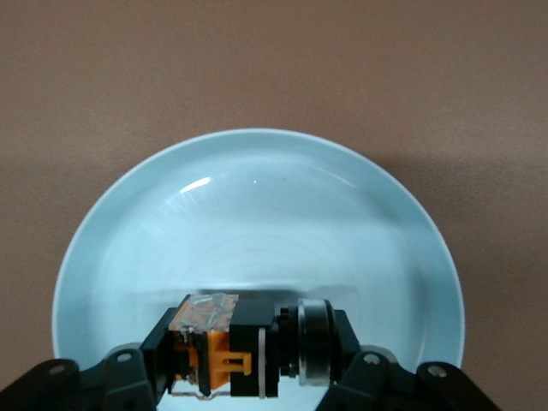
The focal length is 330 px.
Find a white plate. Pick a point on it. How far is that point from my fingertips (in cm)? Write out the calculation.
Where the fingertips would meet: pixel (255, 334), depth ≈ 16.4 cm
White plate: pixel (280, 214), depth ≈ 15.5 cm
Ahead = object depth - fingertip depth = 15.5 - 16.4 = -0.9 cm
Right of the fingertips ≈ 1.2 cm
Down from the fingertips ≈ -6.0 cm
Distance = √(ahead² + right² + down²) = √((-0.9)² + 1.2² + (-6.0)²) = 6.2 cm
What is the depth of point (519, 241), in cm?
16.5
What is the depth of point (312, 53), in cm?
15.4
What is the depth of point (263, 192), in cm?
15.3
